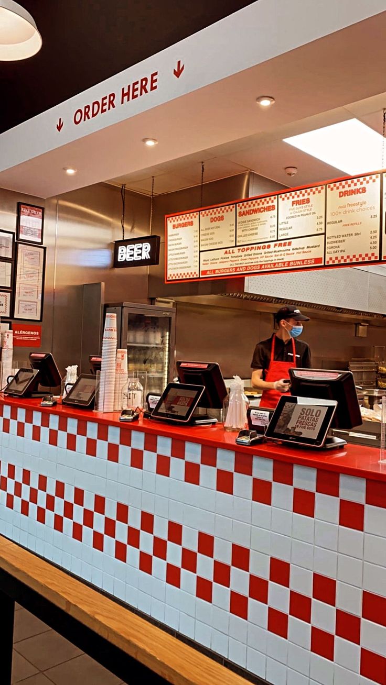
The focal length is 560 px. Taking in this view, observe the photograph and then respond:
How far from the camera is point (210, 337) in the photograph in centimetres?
612

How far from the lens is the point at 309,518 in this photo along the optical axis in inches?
67.6

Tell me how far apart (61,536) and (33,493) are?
336 millimetres

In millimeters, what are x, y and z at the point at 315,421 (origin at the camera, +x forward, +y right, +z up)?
(1856, 410, -265)

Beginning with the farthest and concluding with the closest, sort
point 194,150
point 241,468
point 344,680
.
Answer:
point 194,150 > point 241,468 > point 344,680

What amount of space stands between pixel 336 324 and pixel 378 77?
5148mm

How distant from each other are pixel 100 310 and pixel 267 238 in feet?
6.52

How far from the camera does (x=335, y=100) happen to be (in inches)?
111

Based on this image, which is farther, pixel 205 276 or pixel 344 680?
pixel 205 276

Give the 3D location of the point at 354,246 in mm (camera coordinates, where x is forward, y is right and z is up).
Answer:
(3584, 1041, 619)

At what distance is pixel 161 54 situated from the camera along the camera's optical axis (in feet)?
9.93

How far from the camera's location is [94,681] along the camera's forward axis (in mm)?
2535

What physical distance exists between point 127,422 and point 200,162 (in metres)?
3.14

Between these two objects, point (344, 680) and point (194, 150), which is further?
point (194, 150)

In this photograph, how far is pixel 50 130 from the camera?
3830mm

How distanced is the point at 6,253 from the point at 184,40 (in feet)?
8.95

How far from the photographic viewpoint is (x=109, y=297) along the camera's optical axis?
19.2ft

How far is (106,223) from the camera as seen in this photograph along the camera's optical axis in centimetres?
582

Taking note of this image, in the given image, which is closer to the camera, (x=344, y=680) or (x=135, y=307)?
(x=344, y=680)

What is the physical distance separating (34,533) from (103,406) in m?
0.79

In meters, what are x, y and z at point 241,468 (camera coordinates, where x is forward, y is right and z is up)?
(1.93, 0.17, -0.44)

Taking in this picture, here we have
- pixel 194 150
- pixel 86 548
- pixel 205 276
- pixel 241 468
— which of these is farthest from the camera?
pixel 205 276

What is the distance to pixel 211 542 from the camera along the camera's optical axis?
200 cm
